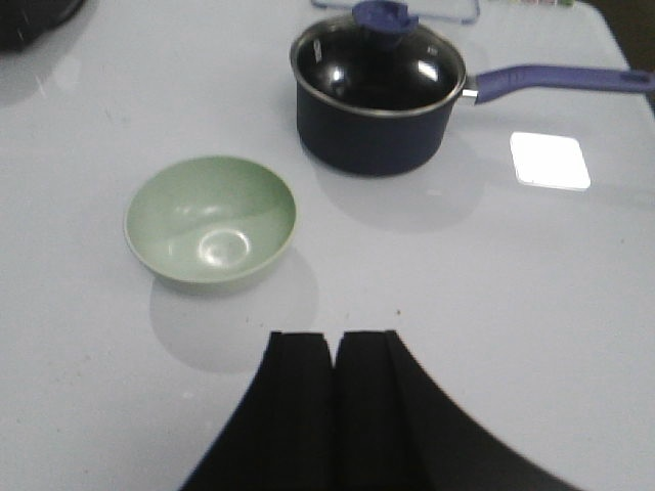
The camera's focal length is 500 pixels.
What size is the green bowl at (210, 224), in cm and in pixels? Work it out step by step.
Actual size ≈ 13.4 cm
Edges: (125, 221), (294, 225)
Size in the image = √((294 - 125)² + (225 - 221)²) = 169 px
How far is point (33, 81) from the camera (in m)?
0.581
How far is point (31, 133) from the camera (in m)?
0.526
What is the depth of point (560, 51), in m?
0.698
